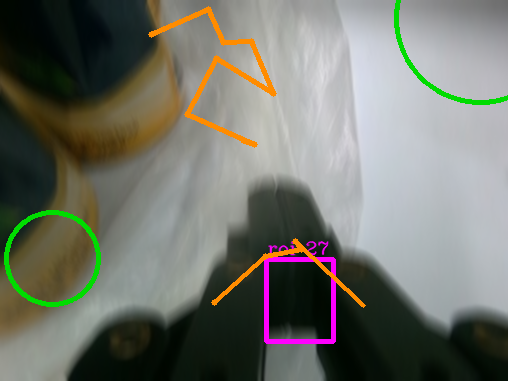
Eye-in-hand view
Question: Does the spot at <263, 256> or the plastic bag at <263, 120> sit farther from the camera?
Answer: the plastic bag at <263, 120>

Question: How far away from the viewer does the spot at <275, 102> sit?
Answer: 138 millimetres

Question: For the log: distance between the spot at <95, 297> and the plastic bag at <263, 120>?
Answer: 84 millimetres

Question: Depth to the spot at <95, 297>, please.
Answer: 95 millimetres

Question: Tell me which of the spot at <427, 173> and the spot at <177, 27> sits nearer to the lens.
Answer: the spot at <427, 173>

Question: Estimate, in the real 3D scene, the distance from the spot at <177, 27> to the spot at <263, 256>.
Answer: 130 millimetres

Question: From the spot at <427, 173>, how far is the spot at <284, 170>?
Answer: 58 millimetres

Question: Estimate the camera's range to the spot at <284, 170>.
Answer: 119 millimetres

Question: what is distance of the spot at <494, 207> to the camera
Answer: 129 millimetres

